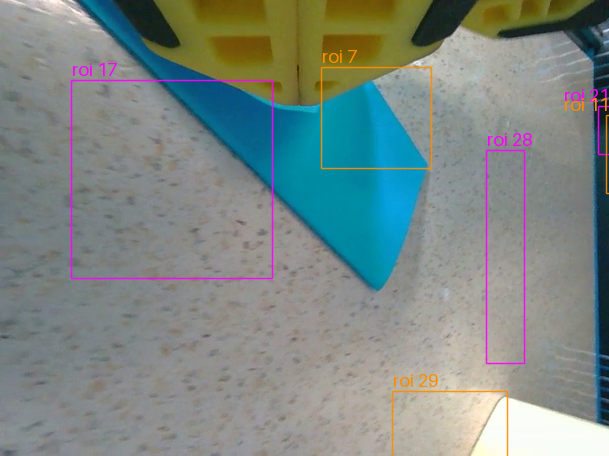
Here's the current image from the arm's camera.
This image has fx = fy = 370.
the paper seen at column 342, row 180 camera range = 19.9cm
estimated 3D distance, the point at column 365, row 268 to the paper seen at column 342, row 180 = 5.2cm
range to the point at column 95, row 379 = 12.3cm
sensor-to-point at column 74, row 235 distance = 12.0cm
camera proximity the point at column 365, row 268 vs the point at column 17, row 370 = the point at column 17, row 370
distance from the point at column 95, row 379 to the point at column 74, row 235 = 4.9cm
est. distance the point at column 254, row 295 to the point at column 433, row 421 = 18.6cm
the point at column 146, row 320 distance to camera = 13.4cm
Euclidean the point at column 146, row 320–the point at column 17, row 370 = 3.8cm
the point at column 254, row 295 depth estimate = 16.5cm
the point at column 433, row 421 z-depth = 26.4cm
